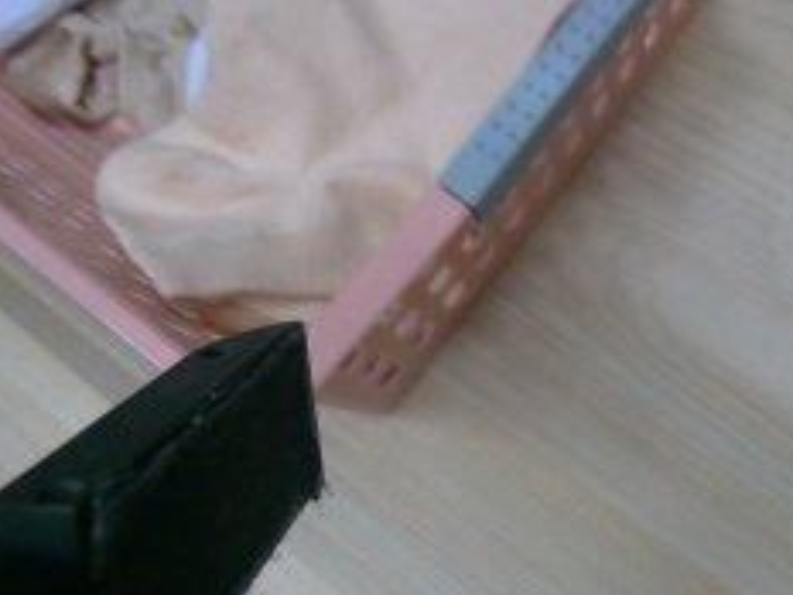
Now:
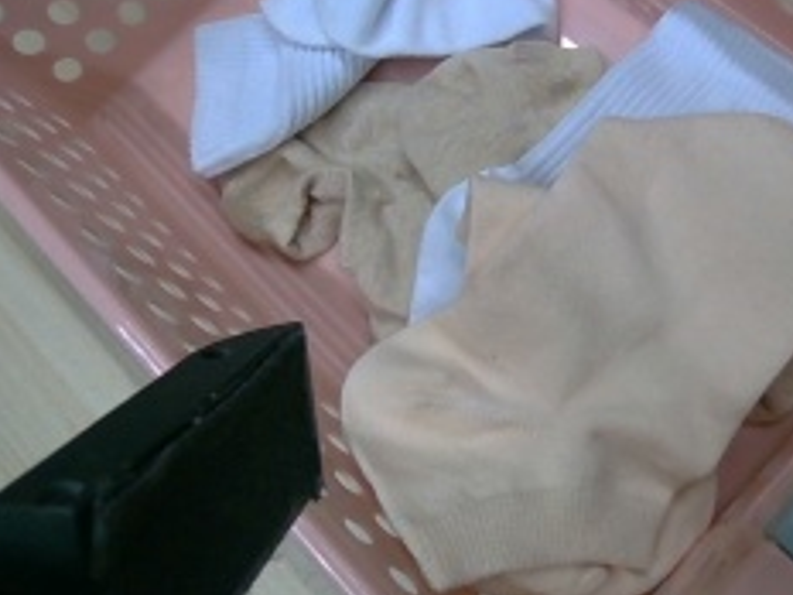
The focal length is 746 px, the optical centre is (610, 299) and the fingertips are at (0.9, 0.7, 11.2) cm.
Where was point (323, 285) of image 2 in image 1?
[113, 141]
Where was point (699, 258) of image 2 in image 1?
[424, 33]
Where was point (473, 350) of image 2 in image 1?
[222, 135]
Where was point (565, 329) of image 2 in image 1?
[299, 99]
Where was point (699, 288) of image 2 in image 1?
[426, 60]
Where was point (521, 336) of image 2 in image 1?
[260, 111]
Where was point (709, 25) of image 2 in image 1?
out of view
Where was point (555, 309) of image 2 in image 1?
[287, 81]
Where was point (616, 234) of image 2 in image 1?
[340, 14]
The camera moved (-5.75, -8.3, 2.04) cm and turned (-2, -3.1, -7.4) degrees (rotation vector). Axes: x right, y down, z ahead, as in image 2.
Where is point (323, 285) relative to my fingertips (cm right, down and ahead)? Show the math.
In image 1: (113, 141)
Lens distortion: small
Without the rotation = (113, 141) rotated by (2, 3.1, 7.4) degrees = (190, 60)
Shift in y = 60 - 285 = -225 px
Pixels from centre = 60 - 299 = -239 px
Depth = (focal length · move down - pixels from centre · move ahead) / shift = (746 · (-8.3) - (-239) · 2.04) / (-225) = (-6191.8 - (-487.56)) / (-225) = -5704.24 / (-225) = 25.4 cm
Right of the camera = (x - centre x) · depth / focal length = (323 - 610) · 25.4 / 746 = -9.8 cm
Down from the camera = (y - centre y) · depth / focal length = (285 - 299) · 25.4 / 746 = -0.5 cm
From the fingertips = (right, down, depth) - fingertips = (-9.8, -0.5, 25.4) - (0.9, 0.7, 11.2) = (-10.7, -1.2, 14.2) cm
Between the fingers? no
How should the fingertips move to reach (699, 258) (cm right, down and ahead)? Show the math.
In image 1: (424, 33)
Lens distortion: small
Without the rotation = (424, 33) rotated by (2, 3.1, 7.4) degrees = (501, -13)
Shift in y = -13 - 258 = -271 px
Pixels from centre = -13 - 299 = -312 px
Depth = (focal length · move down - pixels from centre · move ahead) / shift = (746 · (-8.3) - (-312) · 2.04) / (-271) = (-6191.8 - (-636.48)) / (-271) = -5555.32 / (-271) = 20.5 cm
Right of the camera = (x - centre x) · depth / focal length = (699 - 610) · 20.5 / 746 = 2.4 cm
Down from the camera = (y - centre y) · depth / focal length = (258 - 299) · 20.5 / 746 = -1.1 cm
From the fingertips = (right, down, depth) - fingertips = (2.4, -1.1, 20.5) - (0.9, 0.7, 11.2) = (1.5, -1.8, 9.3) cm
Between the fingers? no
